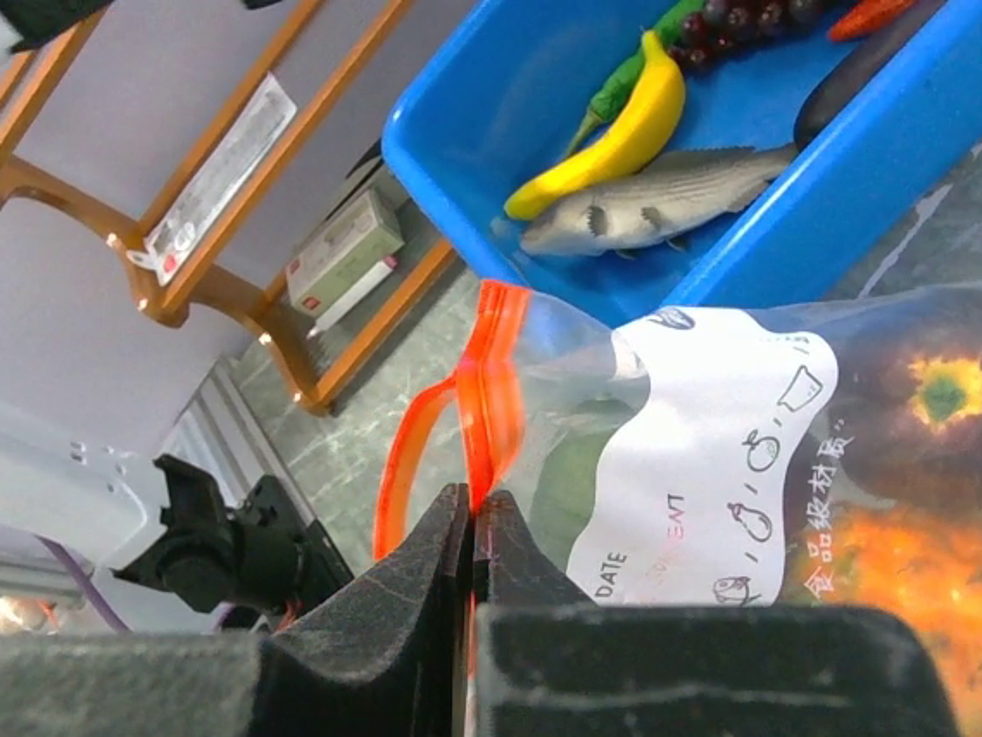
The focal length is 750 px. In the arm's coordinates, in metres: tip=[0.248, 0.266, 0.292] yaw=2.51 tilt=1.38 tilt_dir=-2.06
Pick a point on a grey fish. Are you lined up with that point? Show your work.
Grey fish: at (629, 214)
Spot straight below the gripper: (840, 666)
Gap right in the image ≈ -0.066 m
Gap up in the image ≈ 0.271 m
Image right, in the arm's axes = (cos(yaw), sin(yaw)) = (cos(2.51), sin(2.51)) = (-0.807, 0.590)
Image up, in the arm's axes = (-sin(yaw), cos(yaw)) = (-0.590, -0.807)
Move = gap right × image right + gap up × image up = -0.066 × (-0.807, 0.590) + 0.271 × (-0.590, -0.807) = (-0.107, -0.258) m
Target = tip + move = (0.248, 0.266) + (-0.107, -0.258) = (0.141, 0.008) m
Distance to move = √((-0.107)² + (-0.258)²) = 0.279 m
Lined up (within 0.02 m)? 0.279 ≥ 0.02, so no
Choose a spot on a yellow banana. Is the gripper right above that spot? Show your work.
Yellow banana: at (642, 128)
Spot straight below the gripper: (840, 666)
Gap right in the image ≈ -0.053 m
Gap up in the image ≈ 0.344 m
Image right, in the arm's axes = (cos(yaw), sin(yaw)) = (cos(2.51), sin(2.51)) = (-0.807, 0.590)
Image up, in the arm's axes = (-sin(yaw), cos(yaw)) = (-0.590, -0.807)
Move = gap right × image right + gap up × image up = -0.053 × (-0.807, 0.590) + 0.344 × (-0.590, -0.807) = (-0.160, -0.309) m
Target = tip + move = (0.248, 0.266) + (-0.160, -0.309) = (0.088, -0.043) m
Distance to move = √((-0.160)² + (-0.309)²) = 0.348 m
Lined up (within 0.02 m)? 0.348 ≥ 0.02, so no
